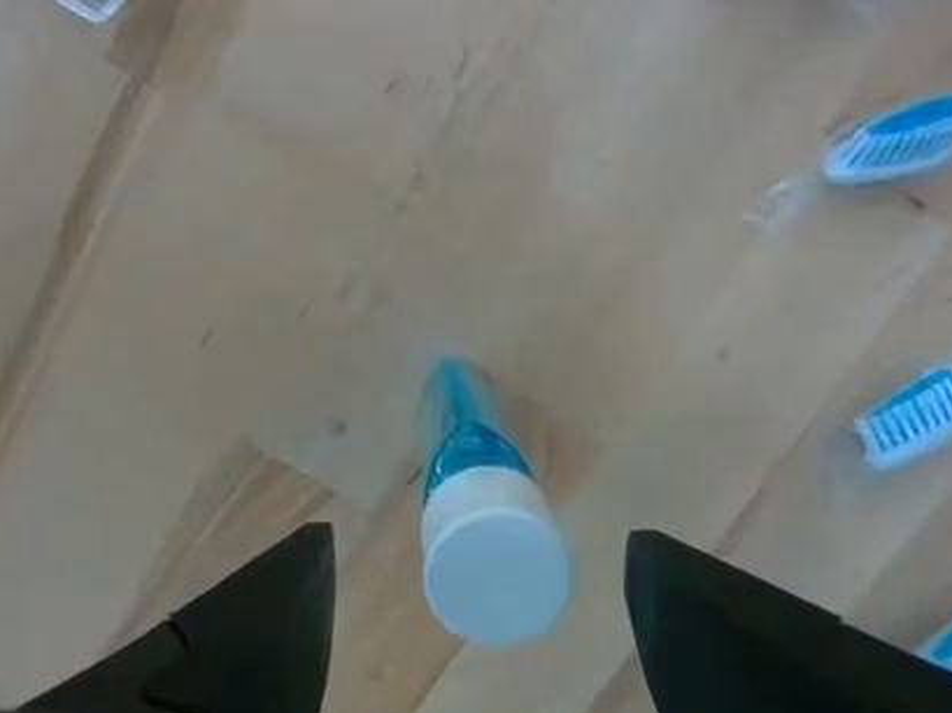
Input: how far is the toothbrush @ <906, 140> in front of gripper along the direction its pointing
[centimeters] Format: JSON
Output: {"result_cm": 8.1}
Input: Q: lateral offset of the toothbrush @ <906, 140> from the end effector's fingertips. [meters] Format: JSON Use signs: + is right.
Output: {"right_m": 0.099}
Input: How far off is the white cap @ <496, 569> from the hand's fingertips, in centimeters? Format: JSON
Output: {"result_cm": 0.9}
